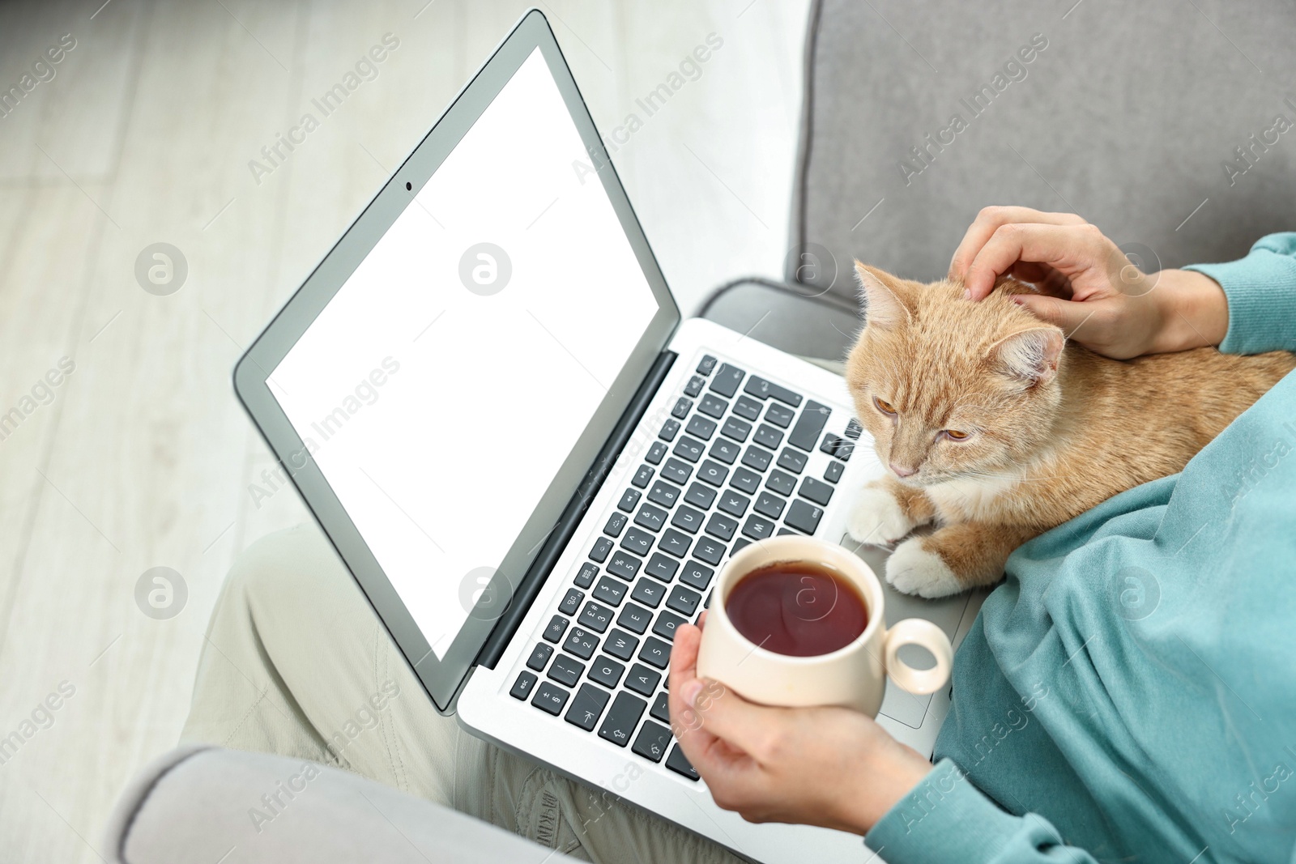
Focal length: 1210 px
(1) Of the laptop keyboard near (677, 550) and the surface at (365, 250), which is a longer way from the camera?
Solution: The laptop keyboard near (677, 550)
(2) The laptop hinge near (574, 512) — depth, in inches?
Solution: ~30.6 in
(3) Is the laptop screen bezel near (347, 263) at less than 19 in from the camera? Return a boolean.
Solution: False
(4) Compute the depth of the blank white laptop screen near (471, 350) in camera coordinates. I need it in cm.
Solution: ~69.8 cm
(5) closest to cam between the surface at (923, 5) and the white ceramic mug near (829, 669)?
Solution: The white ceramic mug near (829, 669)
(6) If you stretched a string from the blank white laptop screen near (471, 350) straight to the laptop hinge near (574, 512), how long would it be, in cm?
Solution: ~13.7 cm
